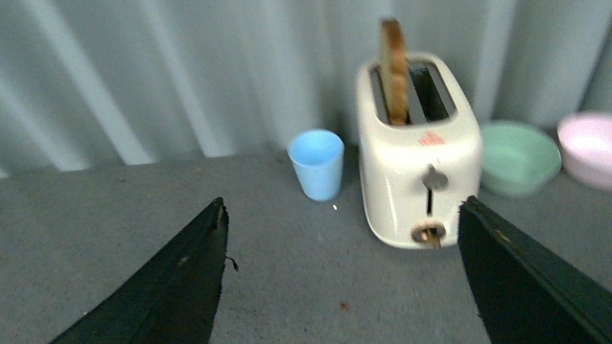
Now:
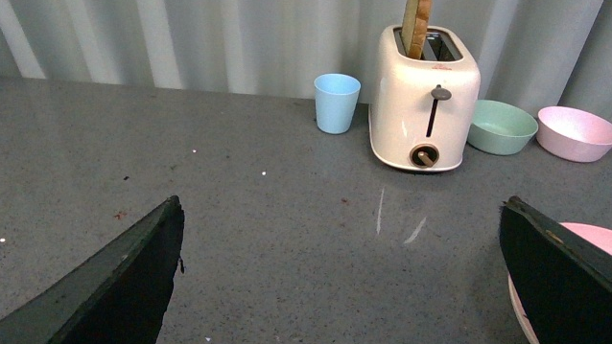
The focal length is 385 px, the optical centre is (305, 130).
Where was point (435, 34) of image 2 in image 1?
[421, 68]
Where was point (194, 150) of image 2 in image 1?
hidden
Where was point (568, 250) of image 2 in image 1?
on the gripper
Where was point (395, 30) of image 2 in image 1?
[372, 71]
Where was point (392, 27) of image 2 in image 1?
[369, 66]
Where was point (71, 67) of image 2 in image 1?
[32, 156]
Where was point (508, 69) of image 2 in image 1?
[514, 76]
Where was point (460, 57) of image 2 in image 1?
[453, 108]
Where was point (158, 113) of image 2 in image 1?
[129, 203]
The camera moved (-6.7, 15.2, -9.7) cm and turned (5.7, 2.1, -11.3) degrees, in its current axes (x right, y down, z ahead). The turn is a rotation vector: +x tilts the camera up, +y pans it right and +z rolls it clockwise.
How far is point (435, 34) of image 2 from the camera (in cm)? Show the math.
Same point in image 1: (421, 68)
Lens distortion: small
Without the rotation = (421, 68) rotated by (-5.7, -2.1, 11.3) degrees = (411, 129)
Parallax in y = 129 - 34 = 95 px
Pixels from centre = 129 - 130 = -1 px
Depth = (focal length * move down - pixels from centre * move ahead) / parallax = (385 * 15.2 - (-1) * (-9.7)) / 95 = (5852 - 9.7) / 95 = 5842.3 / 95 = 61.5 cm
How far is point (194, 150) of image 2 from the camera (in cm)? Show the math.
Same point in image 1: hidden, so can't triangulate
Estimated depth ≈ 60.1 cm
